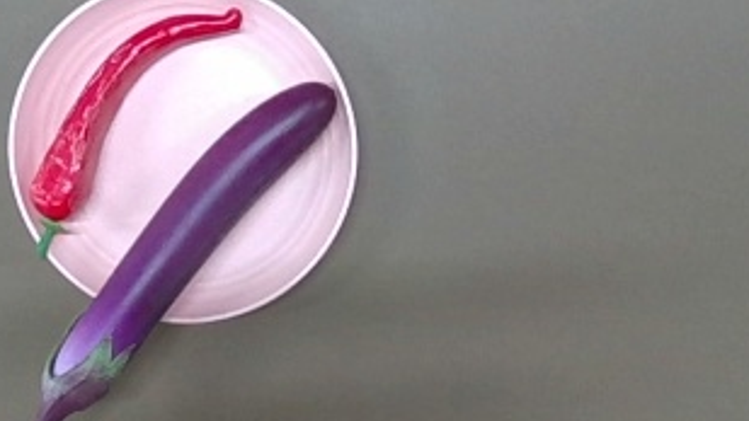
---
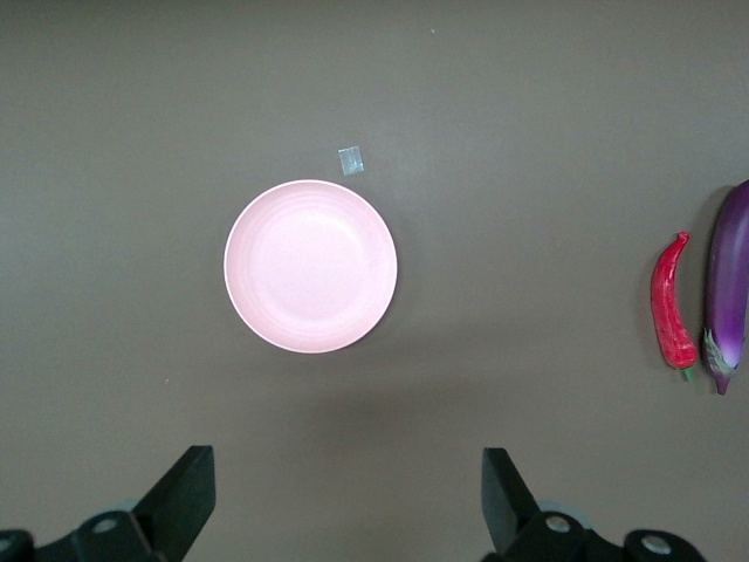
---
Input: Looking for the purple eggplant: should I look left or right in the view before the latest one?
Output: left
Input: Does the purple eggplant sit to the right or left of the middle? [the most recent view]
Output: right
